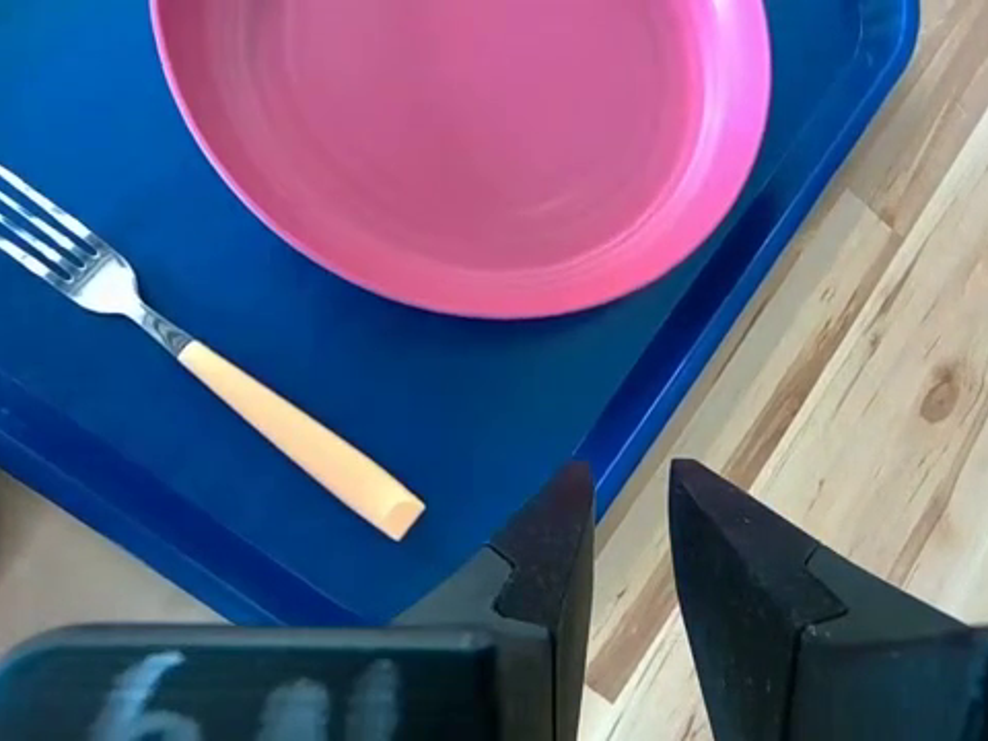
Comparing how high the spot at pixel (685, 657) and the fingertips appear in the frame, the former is lower.
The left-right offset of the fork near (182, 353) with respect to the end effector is 162 millimetres to the left.
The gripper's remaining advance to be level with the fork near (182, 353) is 144 millimetres.
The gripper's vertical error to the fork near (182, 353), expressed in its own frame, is 23 millimetres down.
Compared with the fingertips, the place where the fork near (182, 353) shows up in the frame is higher.
